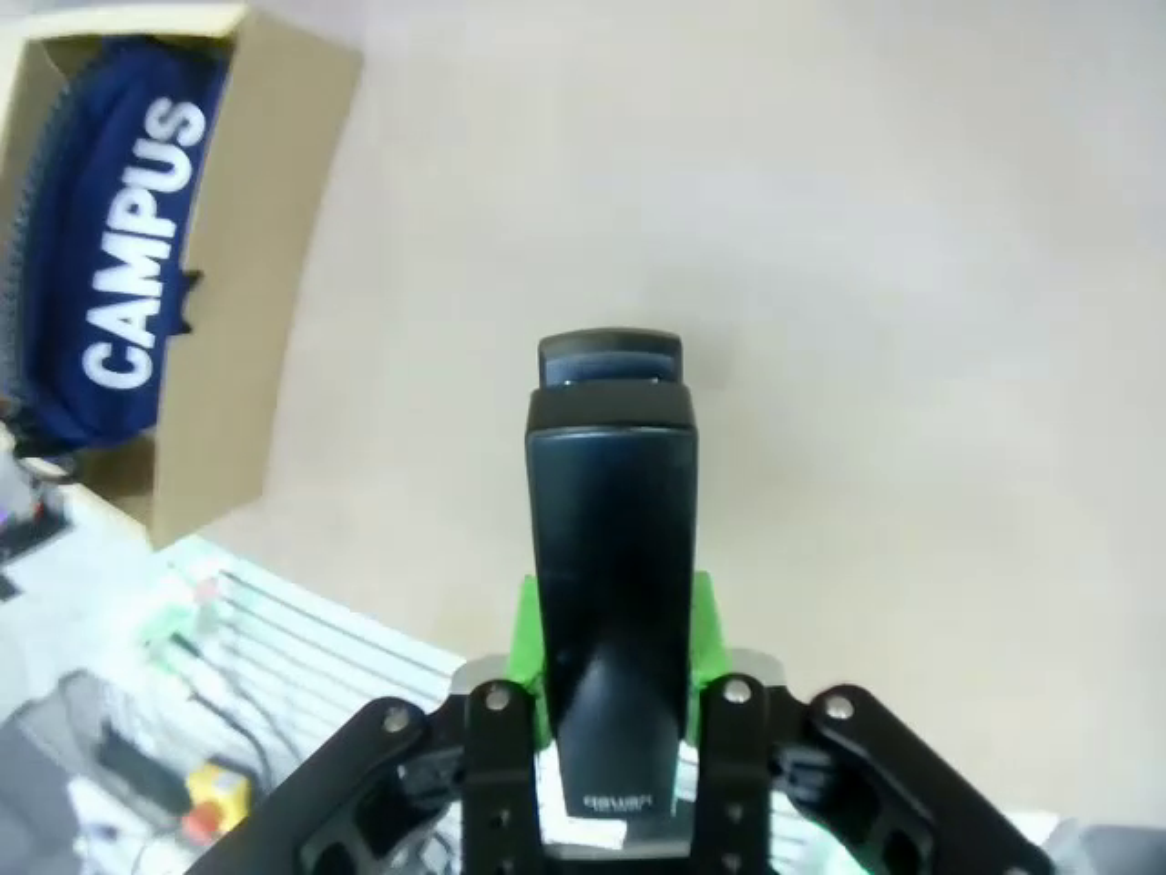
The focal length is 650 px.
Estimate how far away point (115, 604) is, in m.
0.468
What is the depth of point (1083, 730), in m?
0.272
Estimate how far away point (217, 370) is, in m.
0.264
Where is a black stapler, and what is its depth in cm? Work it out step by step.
Pixel: (611, 474)
Edges: (536, 574), (693, 574)
Size in the image = 693 - 536 = 157 px
Real size: about 2.6 cm
Depth = focal length * real size / size in the image = 650 * 2.6 / 157 = 10.8 cm
